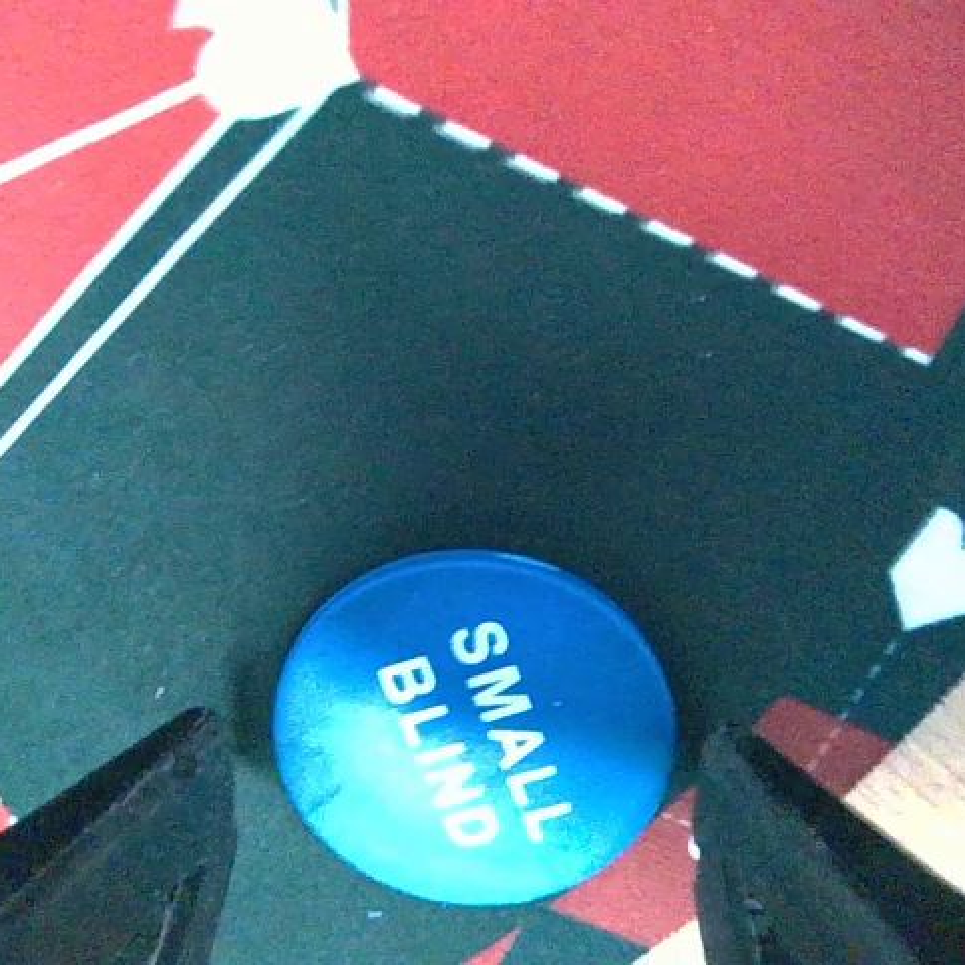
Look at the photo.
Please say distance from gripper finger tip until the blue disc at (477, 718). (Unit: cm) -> 0.5
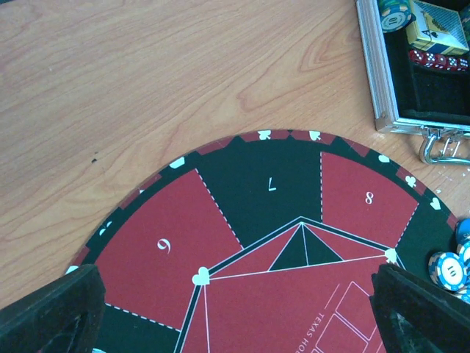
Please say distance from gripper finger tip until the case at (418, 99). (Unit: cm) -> 36.2
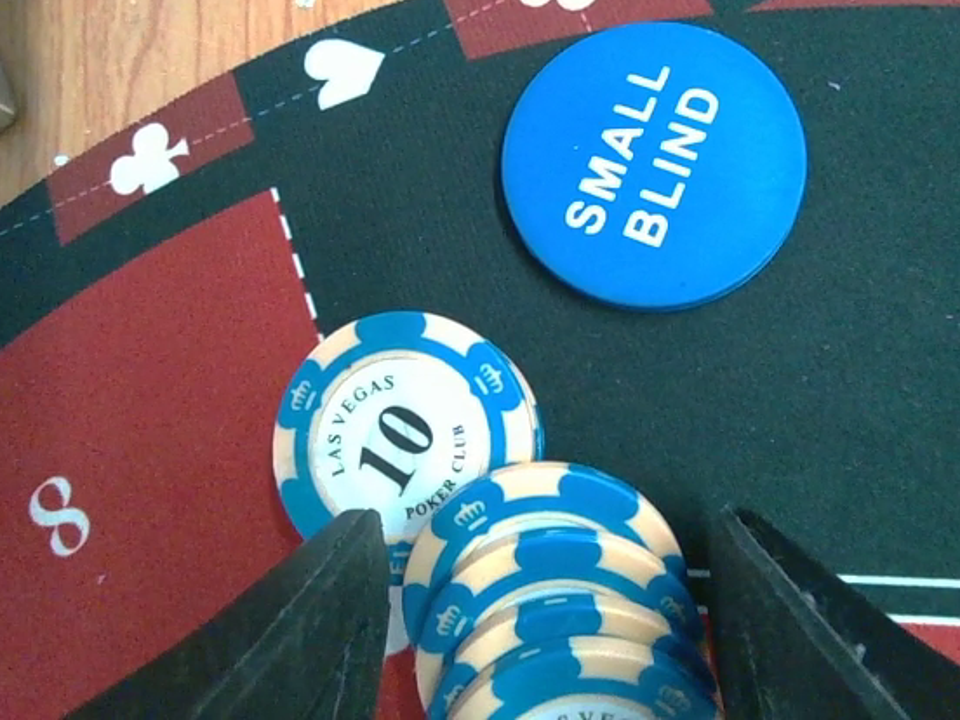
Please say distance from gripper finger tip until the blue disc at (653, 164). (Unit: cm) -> 6.1
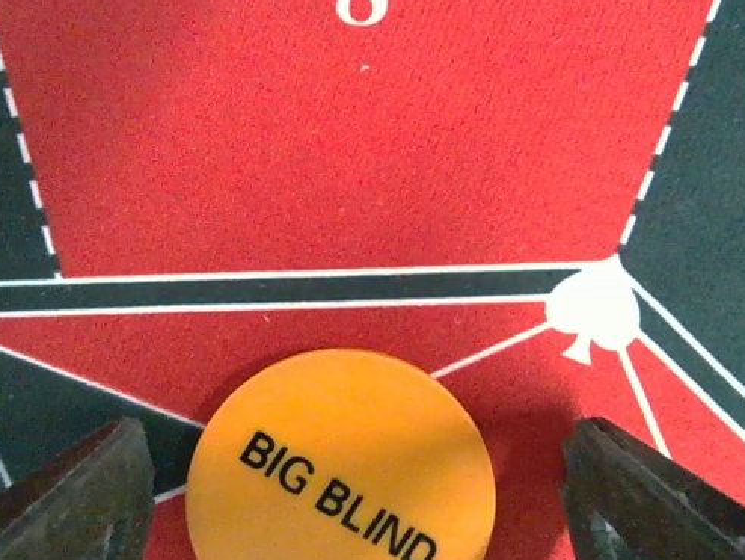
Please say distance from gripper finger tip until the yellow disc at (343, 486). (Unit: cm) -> 0.7
